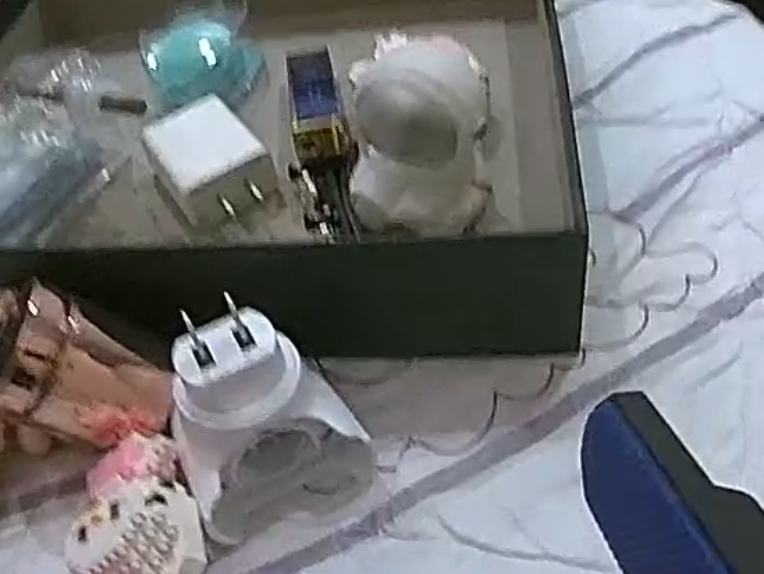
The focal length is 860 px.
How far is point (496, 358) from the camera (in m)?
0.267
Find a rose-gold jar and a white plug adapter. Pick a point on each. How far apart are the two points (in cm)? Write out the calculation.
Rose-gold jar: pixel (31, 361), depth ≈ 24.5 cm
White plug adapter: pixel (247, 383), depth ≈ 22.7 cm
Offset in the image plane ≈ 6.5 cm
Depth offset = 24.5 - 22.7 = 1.8 cm
Distance = √(offset in the image plane² + depth offset²) = √(6.5² + 1.8²) = 6.7 cm
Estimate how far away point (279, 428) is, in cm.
23.1
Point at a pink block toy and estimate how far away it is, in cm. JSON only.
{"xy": [135, 531], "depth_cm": 21.7}
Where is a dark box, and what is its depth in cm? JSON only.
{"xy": [209, 294], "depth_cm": 26.7}
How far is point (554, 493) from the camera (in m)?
0.224
